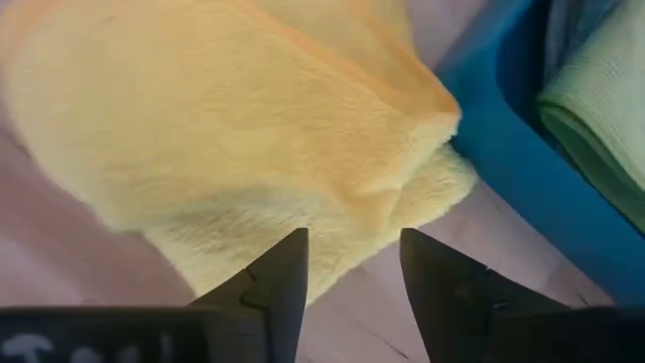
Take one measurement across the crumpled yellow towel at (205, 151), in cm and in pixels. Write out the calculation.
Real size ≈ 18.9 cm
Edges: (30, 151), (454, 151)
Size in the image = 454 - 30 = 424 px
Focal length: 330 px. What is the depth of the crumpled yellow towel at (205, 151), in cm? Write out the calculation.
Depth = focal length × real size / size in the image = 330 × 18.9 / 424 = 14.7 cm
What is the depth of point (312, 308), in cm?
16.4
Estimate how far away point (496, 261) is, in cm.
18.4
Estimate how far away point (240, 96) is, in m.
0.142
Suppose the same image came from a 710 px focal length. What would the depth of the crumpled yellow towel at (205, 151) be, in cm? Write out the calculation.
Depth = focal length × real size / size in the image = 710 × 18.9 / 424 = 31.6 cm
